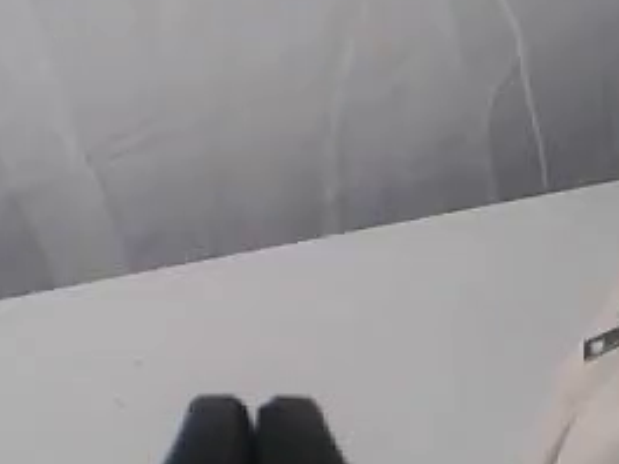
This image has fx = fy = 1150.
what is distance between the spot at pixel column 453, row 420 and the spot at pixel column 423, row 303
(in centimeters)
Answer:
The distance is about 12.2 centimeters.
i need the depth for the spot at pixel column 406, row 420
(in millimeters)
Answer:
Looks like 565 millimeters.
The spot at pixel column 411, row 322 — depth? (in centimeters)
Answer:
Around 65.3 centimeters.
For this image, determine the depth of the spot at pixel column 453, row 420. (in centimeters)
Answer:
Approximately 55.8 centimeters.
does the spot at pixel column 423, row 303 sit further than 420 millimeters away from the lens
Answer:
yes
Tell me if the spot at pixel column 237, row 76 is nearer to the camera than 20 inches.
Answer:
no
